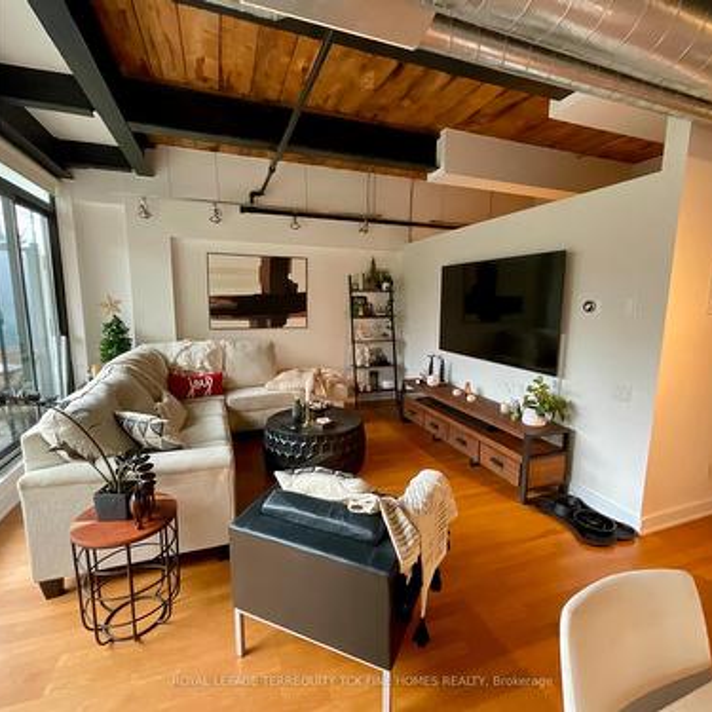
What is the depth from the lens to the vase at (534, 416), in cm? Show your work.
Edges: (521, 416), (548, 420)
Actual size parallel to the image plane ≈ 20.3 cm
Size in pixels = sqrt((548 - 521)^2 + (420 - 416)^2) = 27 px
Focal length ≈ 390 px
Depth = focal length * actual size / size in pixels = 390 * 20.3 / 27 = 293.2 cm
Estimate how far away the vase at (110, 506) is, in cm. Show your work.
Edges: (93, 504), (130, 504)
Actual size parallel to the image plane ≈ 16.0 cm
Size in pixels = 130 - 93 = 37 px
Depth = focal length * actual size / size in pixels = 390 * 16.0 / 37 = 168.6 cm
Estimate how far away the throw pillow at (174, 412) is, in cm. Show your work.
Edges: (163, 393), (183, 430)
Actual size parallel to the image plane ≈ 31.7 cm
Size in pixels = sqrt((183 - 163)^2 + (430 - 393)^2) = 42 px
Depth = focal length * actual size / size in pixels = 390 * 31.7 / 42 = 294.4 cm
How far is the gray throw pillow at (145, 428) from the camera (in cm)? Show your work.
Edges: (116, 412), (182, 446)
Actual size parallel to the image plane ≈ 41.6 cm
Size in pixels = sqrt((182 - 116)^2 + (446 - 412)^2) = 74 px
Depth = focal length * actual size / size in pixels = 390 * 41.6 / 74 = 219.2 cm
